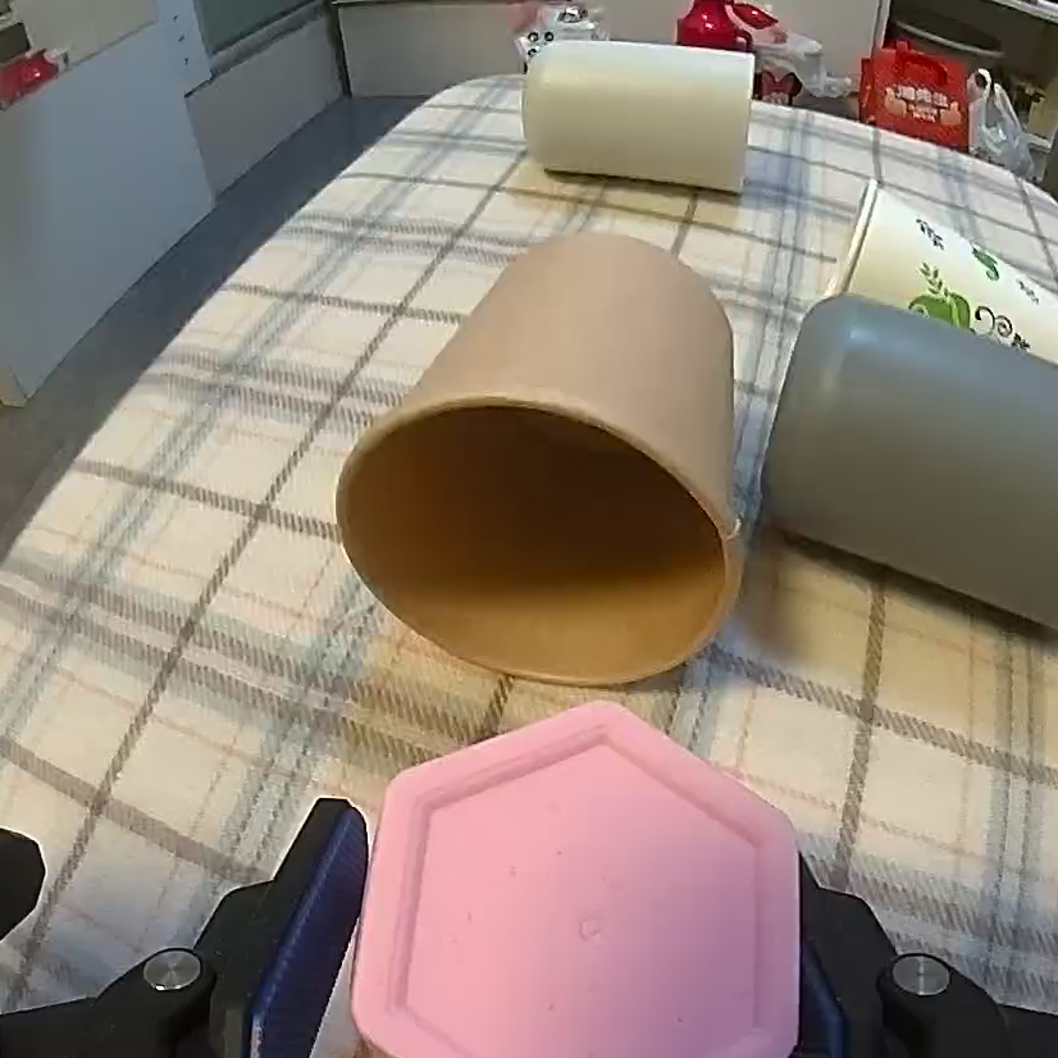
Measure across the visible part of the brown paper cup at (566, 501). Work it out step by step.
Actual size ≈ 11.2 cm
Edge pixels: (440, 649), (726, 315)
Apparent size = √((726 − 440)² + (649 − 315)²) = 440 px
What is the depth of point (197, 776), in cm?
18.8
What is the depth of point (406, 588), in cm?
19.4
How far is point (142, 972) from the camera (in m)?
0.07
